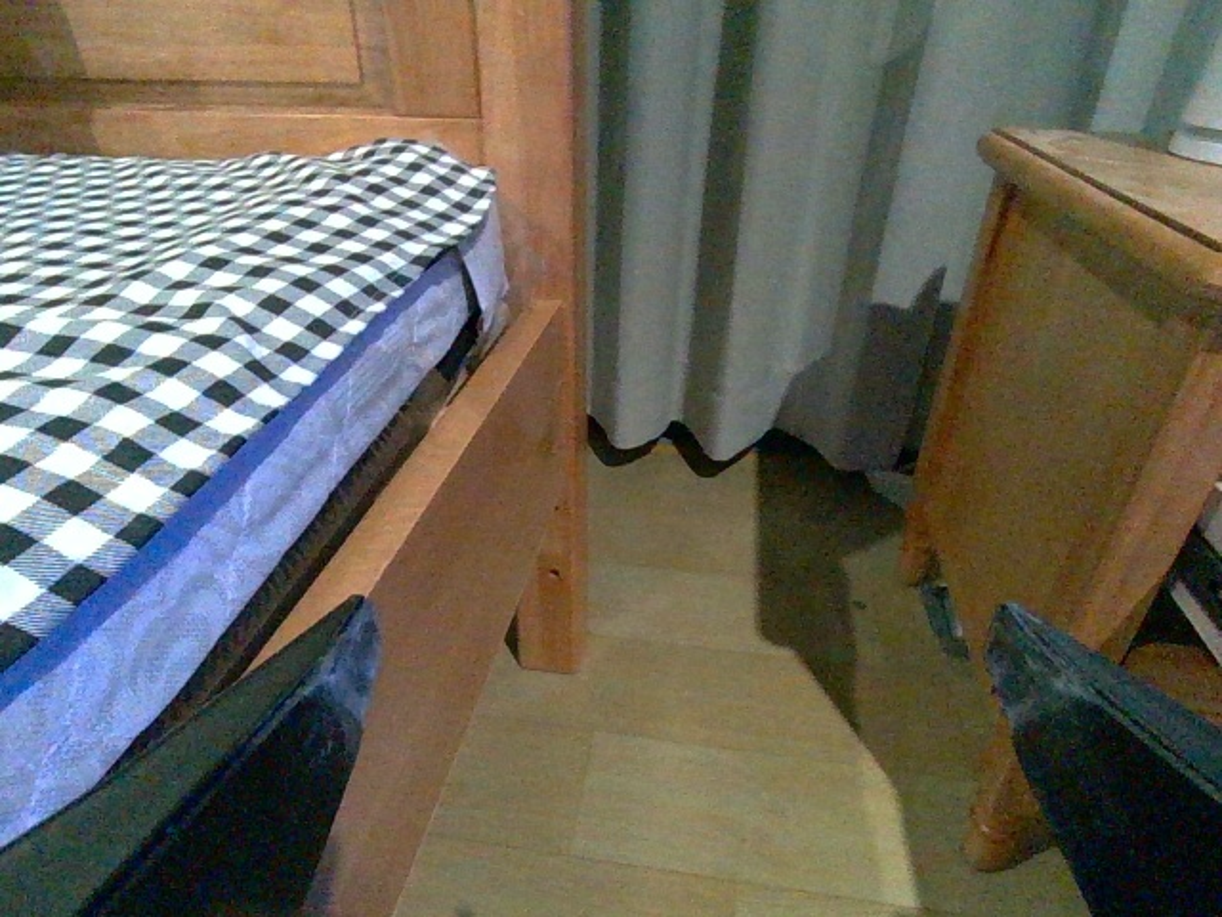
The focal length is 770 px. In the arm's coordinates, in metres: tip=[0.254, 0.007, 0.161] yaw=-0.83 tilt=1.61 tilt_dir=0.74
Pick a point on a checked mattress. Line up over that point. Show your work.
Checked mattress: at (170, 325)
Going straight down, the gripper lands: below the image
Offset right in the image ≈ -0.156 m
Offset up in the image ≈ 0.167 m
Image right, in the arm's axes = (cos(yaw), sin(yaw)) = (cos(-0.83), sin(-0.83)) = (0.675, -0.738)
Image up, in the arm's axes = (-sin(yaw), cos(yaw)) = (0.738, 0.675)
Move = offset right · image right + offset up · image up = -0.156 · (0.675, -0.738) + 0.167 · (0.738, 0.675) = (0.018, 0.228) m
Target = tip + move = (0.254, 0.007) + (0.018, 0.228) = (0.272, 0.235) m
Length of the move = √(0.018² + 0.228²) = 0.229 m
Lined up before the move (within 0.02 m)? 0.229 ≥ 0.02, so no
